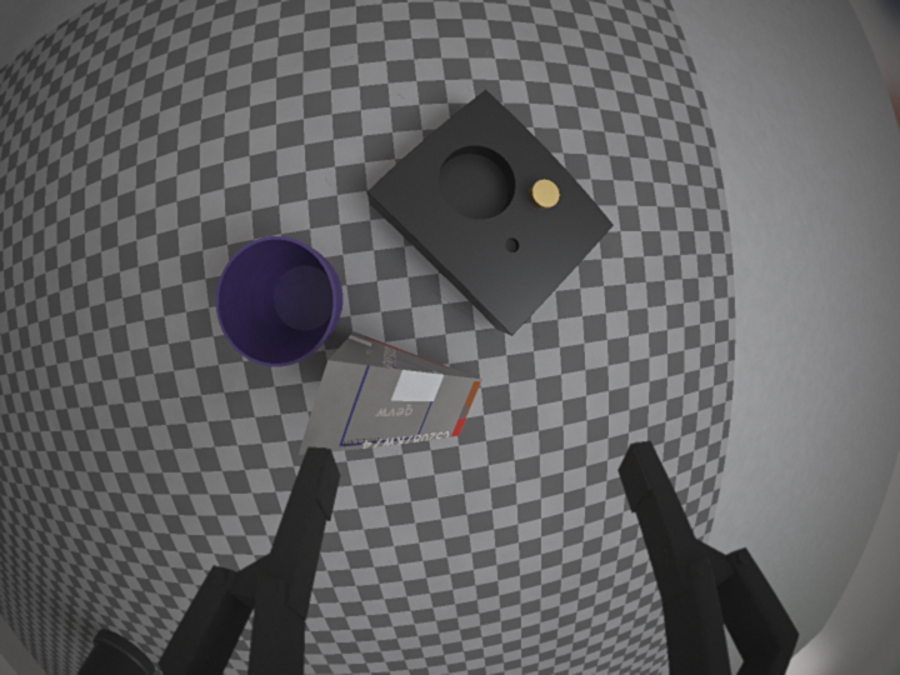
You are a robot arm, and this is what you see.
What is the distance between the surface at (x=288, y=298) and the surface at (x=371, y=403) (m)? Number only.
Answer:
0.104
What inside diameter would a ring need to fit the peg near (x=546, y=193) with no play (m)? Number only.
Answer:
0.017
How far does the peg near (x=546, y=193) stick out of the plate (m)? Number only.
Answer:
0.008
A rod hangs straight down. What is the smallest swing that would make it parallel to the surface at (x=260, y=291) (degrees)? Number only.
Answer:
14
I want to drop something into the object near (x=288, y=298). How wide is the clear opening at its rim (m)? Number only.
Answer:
0.059
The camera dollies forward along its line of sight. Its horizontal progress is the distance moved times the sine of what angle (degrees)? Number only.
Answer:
11
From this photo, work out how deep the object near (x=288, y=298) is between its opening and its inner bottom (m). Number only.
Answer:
0.065
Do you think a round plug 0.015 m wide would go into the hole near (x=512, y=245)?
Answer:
No
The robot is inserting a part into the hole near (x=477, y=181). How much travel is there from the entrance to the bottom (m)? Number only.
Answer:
0.015
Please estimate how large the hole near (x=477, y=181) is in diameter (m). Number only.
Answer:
0.045
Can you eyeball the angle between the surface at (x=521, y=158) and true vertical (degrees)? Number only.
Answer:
90
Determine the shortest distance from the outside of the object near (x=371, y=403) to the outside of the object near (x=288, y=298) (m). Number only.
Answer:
0.008
